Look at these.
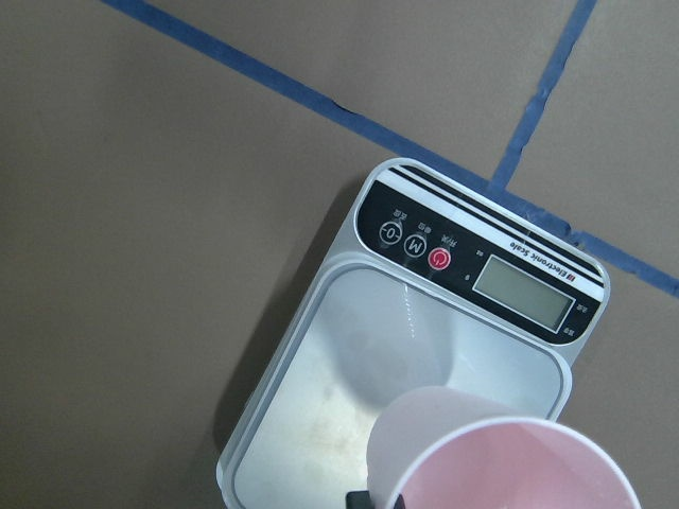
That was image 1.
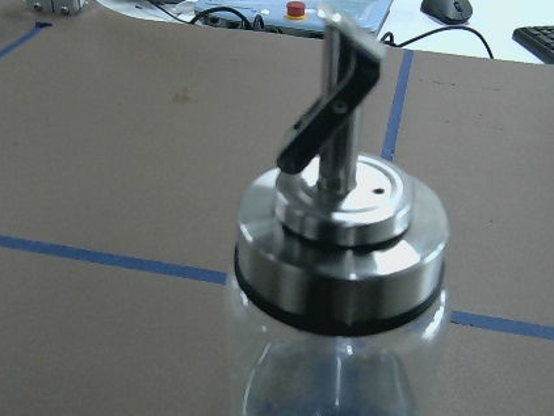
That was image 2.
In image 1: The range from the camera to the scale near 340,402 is 10 in.
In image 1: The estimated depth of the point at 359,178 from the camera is 11 in.
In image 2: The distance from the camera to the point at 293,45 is 26 in.
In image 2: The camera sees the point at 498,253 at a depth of 15 in.
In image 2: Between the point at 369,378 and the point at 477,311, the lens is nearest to the point at 369,378.
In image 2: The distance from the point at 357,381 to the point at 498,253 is 11 in.
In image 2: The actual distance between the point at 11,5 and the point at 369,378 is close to 29 in.
